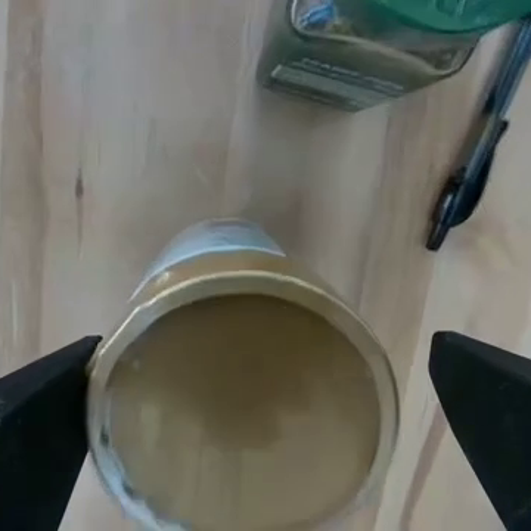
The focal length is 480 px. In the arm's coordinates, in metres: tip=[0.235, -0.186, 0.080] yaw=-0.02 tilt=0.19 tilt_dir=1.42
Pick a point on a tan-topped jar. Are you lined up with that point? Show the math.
Tan-topped jar: at (242, 418)
Going straight down, the gripper lands at: (262, 352)
Error right in the picture ≈ -0.006 m
Error up in the picture ≈ -0.006 m
Picture right, in the arm's axes = (cos(yaw), sin(yaw)) = (cos(-0.02), sin(-0.02)) = (1.000, -0.020)
Picture up, in the arm's axes = (-sin(yaw), cos(yaw)) = (0.020, 1.000)
Move = error right × picture right + error up × picture up = -0.006 × (1.000, -0.020) + (-0.006) × (0.020, 1.000) = (-0.006, -0.006) m
Goal = tip + move = (0.235, -0.186) + (-0.006, -0.006) = (0.229, -0.192) m
Distance to move = √((-0.006)² + (-0.006)²) = 0.008 m
Lined up (within 0.02 m)? 0.008 < 0.02, so yes
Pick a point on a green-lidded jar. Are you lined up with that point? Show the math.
Green-lidded jar: at (354, 52)
Going straight down, the gripper lands at: (262, 352)
Error right in the picture ≈ 0.021 m
Error up in the picture ≈ 0.067 m
Picture right, in the arm's axes = (cos(yaw), sin(yaw)) = (cos(-0.02), sin(-0.02)) = (1.000, -0.020)
Picture up, in the arm's axes = (-sin(yaw), cos(yaw)) = (0.020, 1.000)
Move = error right × picture right + error up × picture up = 0.021 × (1.000, -0.020) + 0.067 × (0.020, 1.000) = (0.022, 0.067) m
Goal = tip + move = (0.235, -0.186) + (0.022, 0.067) = (0.257, -0.119) m
Distance to move = √(0.022² + 0.067²) = 0.071 m
Lined up (within 0.02 m)? 0.071 ≥ 0.02, so no
